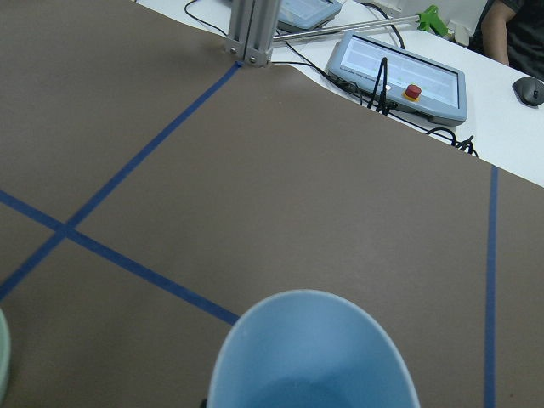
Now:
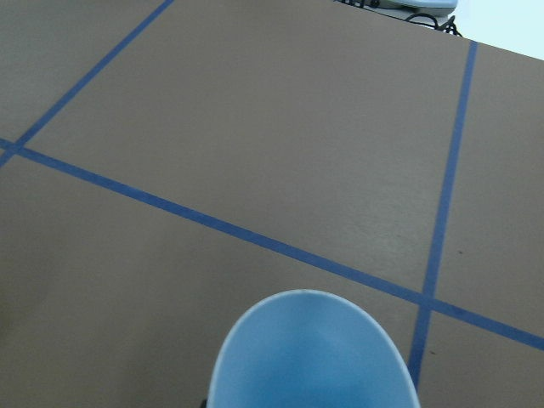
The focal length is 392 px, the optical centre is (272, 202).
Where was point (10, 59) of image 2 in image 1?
[60, 126]
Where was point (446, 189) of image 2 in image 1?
[484, 319]
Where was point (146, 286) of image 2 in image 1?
out of view
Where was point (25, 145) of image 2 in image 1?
[76, 228]
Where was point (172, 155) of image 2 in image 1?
[225, 255]
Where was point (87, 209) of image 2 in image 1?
[140, 310]
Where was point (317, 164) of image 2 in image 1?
[365, 280]
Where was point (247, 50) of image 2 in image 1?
[294, 148]
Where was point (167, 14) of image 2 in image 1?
[217, 100]
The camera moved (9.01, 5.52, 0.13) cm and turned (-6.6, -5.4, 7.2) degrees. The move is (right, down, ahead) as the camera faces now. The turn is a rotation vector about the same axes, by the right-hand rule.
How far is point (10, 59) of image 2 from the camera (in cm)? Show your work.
Match in image 1: (60, 126)
Lens distortion: small
Without the rotation = (60, 126) rotated by (6.6, 5.4, -7.2) degrees = (91, 107)
Parallax in x = 91 - 10 = 81 px
Pixels from centre = 91 - 272 = -181 px
Depth = (focal length * move right - pixels from centre * move ahead) / parallax = (392 * 9.01 - (-181) * 0.13) / 81 = (3531.92 - (-23.53)) / 81 = 3555.45 / 81 = 43.9 cm
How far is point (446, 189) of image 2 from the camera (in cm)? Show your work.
Match in image 1: (484, 319)
Lens distortion: small
Without the rotation = (484, 319) rotated by (6.6, 5.4, -7.2) degrees = (539, 246)
Parallax in x = 539 - 446 = 93 px
Pixels from centre = 539 - 272 = 267 px
Depth = (focal length * move right - pixels from centre * move ahead) / parallax = (392 * 9.01 - 267 * 0.13) / 93 = (3531.92 - 34.71) / 93 = 3497.21 / 93 = 37.6 cm
